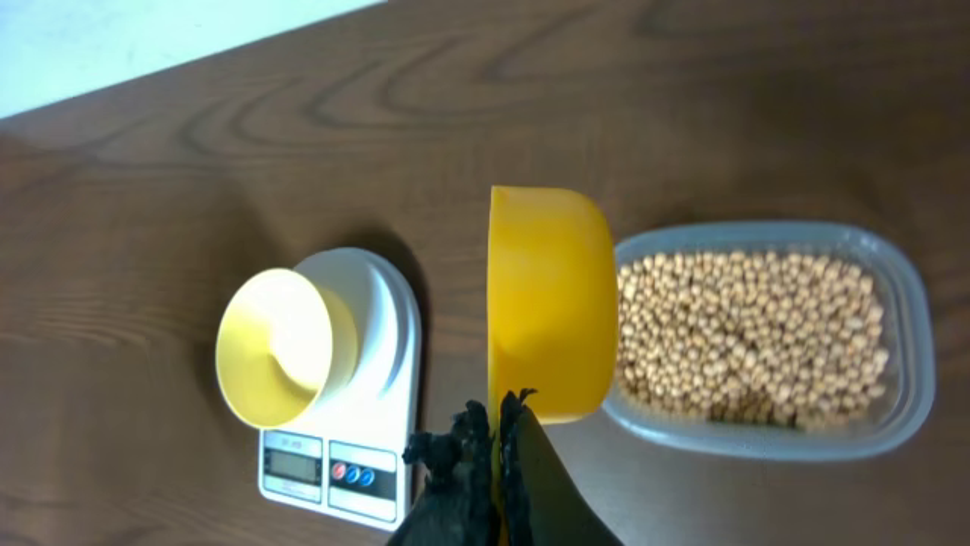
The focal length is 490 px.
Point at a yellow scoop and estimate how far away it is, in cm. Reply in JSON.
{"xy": [553, 326], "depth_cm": 10.7}
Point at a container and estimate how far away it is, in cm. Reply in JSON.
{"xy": [881, 431], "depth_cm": 22.7}
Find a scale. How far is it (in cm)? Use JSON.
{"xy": [335, 472], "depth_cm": 40.3}
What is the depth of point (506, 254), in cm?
10.9
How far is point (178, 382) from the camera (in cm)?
51.9
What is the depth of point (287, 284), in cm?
38.5
